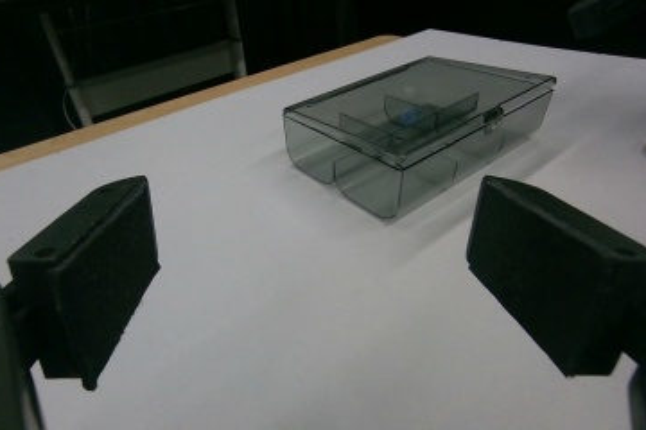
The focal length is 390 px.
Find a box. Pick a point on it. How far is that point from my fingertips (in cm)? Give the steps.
Where the fingertips would meet: pixel (302, 198), depth: about 10.8 cm
Box: pixel (375, 115), depth: about 38.0 cm
Ahead = object depth - fingertip depth = 38.0 - 10.8 = 27.2 cm
Right of the fingertips: about 8.3 cm
Down from the fingertips: about -9.3 cm
Total distance = sqrt(ahead^2 + right^2 + down^2) = sqrt(27.2^2 + 8.3^2 + (-9.3)^2) = 29.9 cm
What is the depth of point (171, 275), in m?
0.24
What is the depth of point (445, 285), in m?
0.22
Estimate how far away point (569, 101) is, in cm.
39.5
